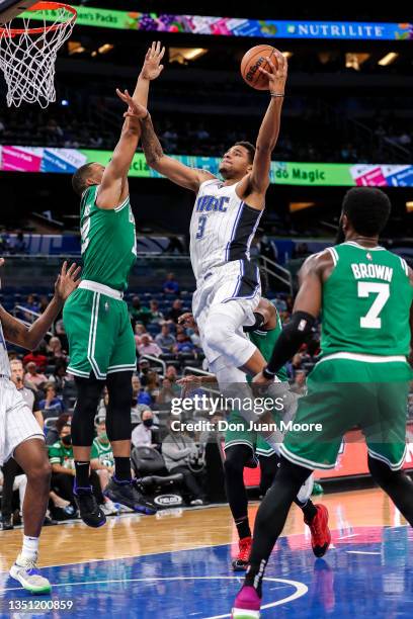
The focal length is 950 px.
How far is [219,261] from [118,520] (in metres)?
6.66

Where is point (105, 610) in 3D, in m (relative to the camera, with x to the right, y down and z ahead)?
(-0.70, 2.09, 6.64)

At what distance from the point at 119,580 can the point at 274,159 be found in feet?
90.5

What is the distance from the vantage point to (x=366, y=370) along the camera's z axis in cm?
550

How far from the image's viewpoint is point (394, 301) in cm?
564

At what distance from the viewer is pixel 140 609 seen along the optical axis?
6.64 metres

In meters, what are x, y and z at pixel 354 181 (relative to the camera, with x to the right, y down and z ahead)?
(5.37, -4.64, 34.56)

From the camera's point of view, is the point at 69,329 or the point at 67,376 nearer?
the point at 69,329

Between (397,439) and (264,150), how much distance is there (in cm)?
242

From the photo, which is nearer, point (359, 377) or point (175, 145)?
point (359, 377)

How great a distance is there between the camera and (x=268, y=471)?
9070 mm

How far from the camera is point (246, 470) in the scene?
14.8 m

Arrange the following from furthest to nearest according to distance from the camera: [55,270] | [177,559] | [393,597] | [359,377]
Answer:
[55,270] → [177,559] → [393,597] → [359,377]

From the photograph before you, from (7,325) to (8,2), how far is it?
8.08 feet

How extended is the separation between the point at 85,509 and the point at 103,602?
27.1 inches

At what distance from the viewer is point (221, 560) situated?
884 cm

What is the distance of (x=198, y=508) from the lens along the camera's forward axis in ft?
46.8

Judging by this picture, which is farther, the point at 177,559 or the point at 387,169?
the point at 387,169

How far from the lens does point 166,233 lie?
38.3 m

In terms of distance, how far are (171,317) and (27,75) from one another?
1585 centimetres

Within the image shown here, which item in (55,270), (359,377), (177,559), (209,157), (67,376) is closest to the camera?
(359,377)

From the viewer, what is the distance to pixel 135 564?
347 inches

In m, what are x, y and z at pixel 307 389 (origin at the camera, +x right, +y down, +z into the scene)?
(0.60, 0.48, 5.64)
